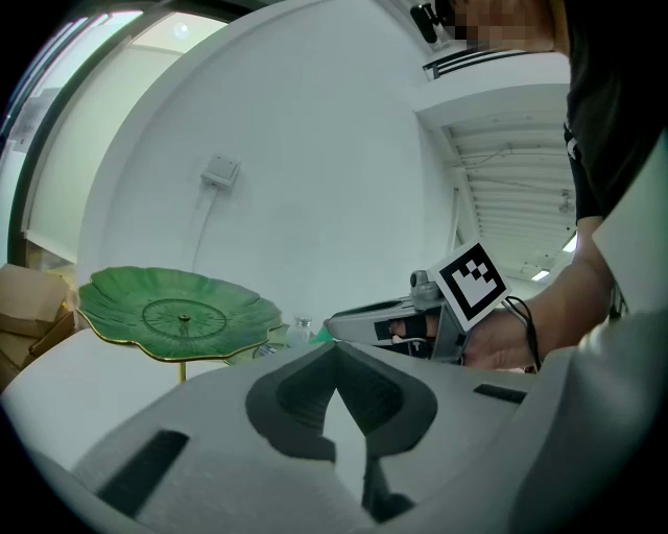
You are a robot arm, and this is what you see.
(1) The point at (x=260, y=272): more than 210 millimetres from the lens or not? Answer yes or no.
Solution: yes
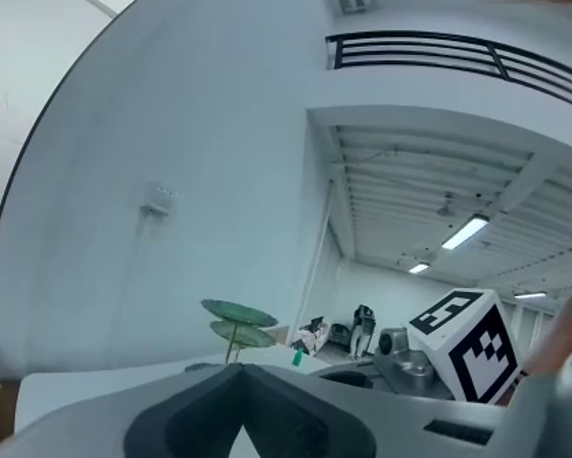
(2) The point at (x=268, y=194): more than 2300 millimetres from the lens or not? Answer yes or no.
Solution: no
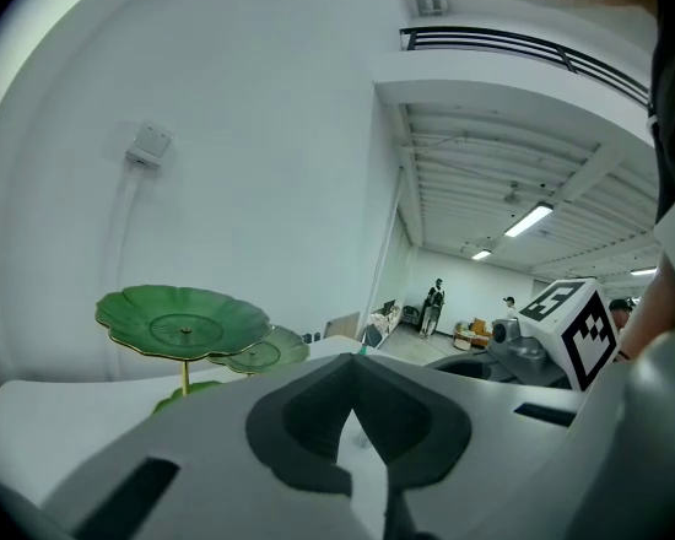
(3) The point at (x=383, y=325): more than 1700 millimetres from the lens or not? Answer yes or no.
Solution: yes
